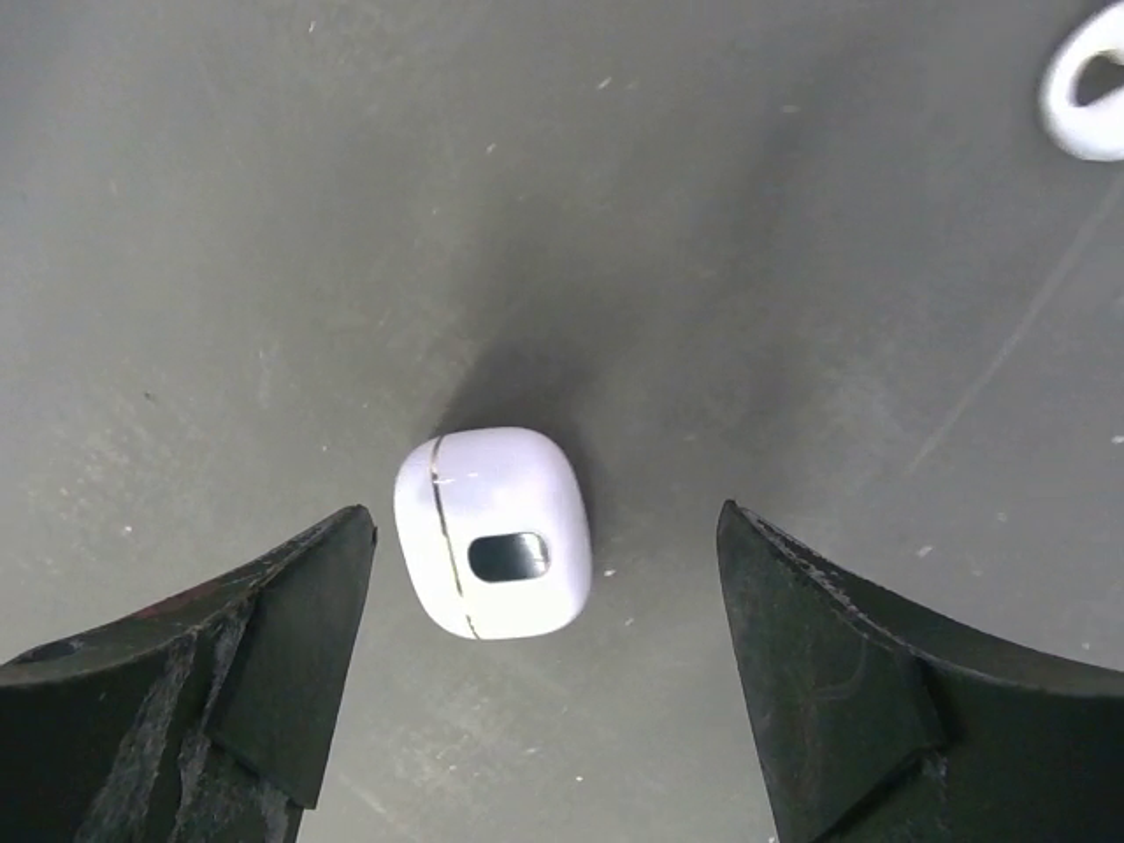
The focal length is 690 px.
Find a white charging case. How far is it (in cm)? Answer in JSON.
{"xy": [489, 513], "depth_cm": 15.6}
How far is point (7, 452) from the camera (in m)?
0.199
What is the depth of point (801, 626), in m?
0.100
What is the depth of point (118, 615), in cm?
21.4
